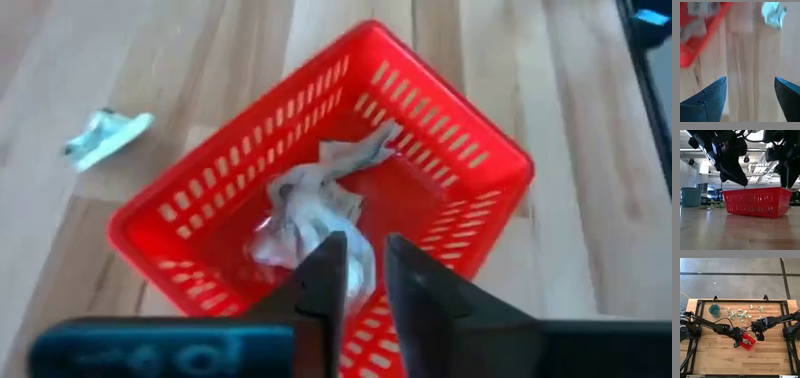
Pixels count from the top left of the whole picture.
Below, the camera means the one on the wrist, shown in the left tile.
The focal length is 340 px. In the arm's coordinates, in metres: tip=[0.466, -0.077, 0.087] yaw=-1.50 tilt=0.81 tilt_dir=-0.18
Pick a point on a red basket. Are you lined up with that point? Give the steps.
Red basket: at (441, 116)
Where the gripper would land, going straight down: (320, 289)
Gap right in the picture ≈ 0.054 m
Gap up in the picture ≈ 0.084 m
Picture right, in the arm's axes = (cos(yaw), sin(yaw)) = (cos(-1.50), sin(-1.50)) = (0.071, -0.997)
Picture up, in the arm's axes = (-sin(yaw), cos(yaw)) = (0.997, 0.071)
Move = gap right × picture right + gap up × picture up = 0.054 × (0.071, -0.997) + 0.084 × (0.997, 0.071) = (0.088, -0.048) m
Goal = tip + move = (0.466, -0.077) + (0.088, -0.048) = (0.554, -0.125) m
Distance to move = √(0.088² + (-0.048)²) = 0.100 m
Lined up (within 0.02 m)? 0.100 ≥ 0.02, so no
